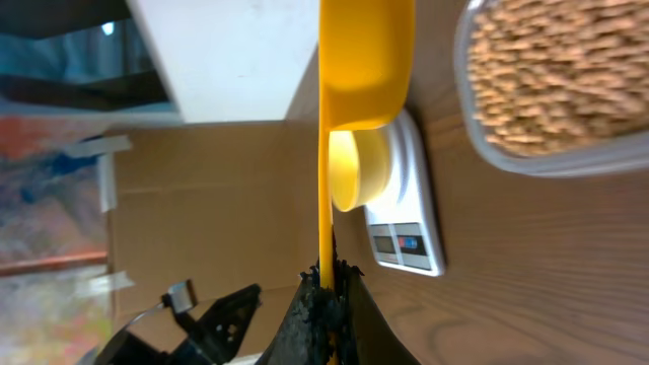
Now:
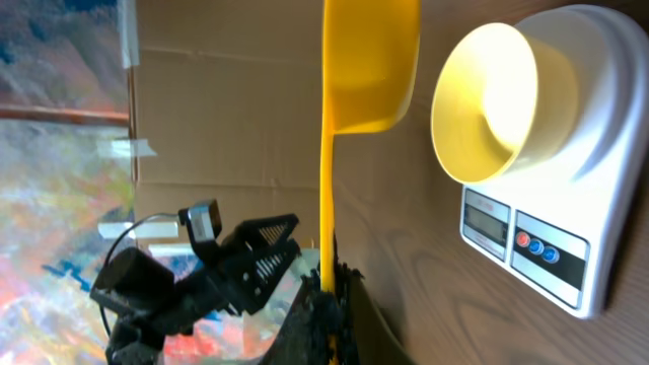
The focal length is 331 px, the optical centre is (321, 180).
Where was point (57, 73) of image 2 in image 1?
[41, 228]
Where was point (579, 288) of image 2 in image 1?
[426, 254]
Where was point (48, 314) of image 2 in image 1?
out of view
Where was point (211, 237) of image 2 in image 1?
[190, 307]
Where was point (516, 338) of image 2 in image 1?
[425, 319]
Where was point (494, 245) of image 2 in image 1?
[392, 256]
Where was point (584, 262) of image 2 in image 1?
[421, 236]
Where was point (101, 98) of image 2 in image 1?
[82, 242]
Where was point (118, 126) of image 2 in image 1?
[96, 264]
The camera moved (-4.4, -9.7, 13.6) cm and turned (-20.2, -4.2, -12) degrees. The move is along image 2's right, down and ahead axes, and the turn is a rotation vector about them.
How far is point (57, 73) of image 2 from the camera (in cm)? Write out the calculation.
In image 1: (41, 228)
Lens distortion: small
With the camera's turn undone = (41, 228) rotated by (20.2, 4.2, 12) degrees = (78, 55)
Parallax in x = 78 - 57 = 21 px
Pixels from centre = 78 - 321 = -243 px
Depth = (focal length * move right - pixels from centre * move ahead) / parallax = (331 * (-4.4) - (-243) * 13.6) / 21 = (-1456.4 - (-3304.8)) / 21 = 1848.4 / 21 = 88.0 cm
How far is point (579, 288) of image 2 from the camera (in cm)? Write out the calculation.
In image 1: (426, 254)
Lens distortion: small
With the camera's turn undone = (426, 254) rotated by (20.2, 4.2, 12) degrees = (445, 160)
Parallax in x = 445 - 579 = -134 px
Pixels from centre = 445 - 321 = 124 px
Depth = (focal length * move right - pixels from centre * move ahead) / parallax = (331 * (-4.4) - 124 * 13.6) / (-134) = (-1456.4 - 1686.4) / (-134) = -3142.8 / (-134) = 23.5 cm
